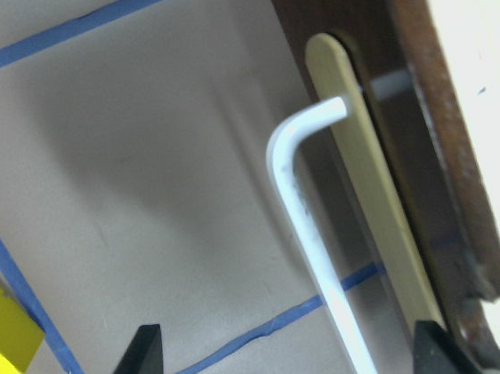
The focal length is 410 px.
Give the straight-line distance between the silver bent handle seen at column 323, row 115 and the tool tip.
3.3 inches, roughly.
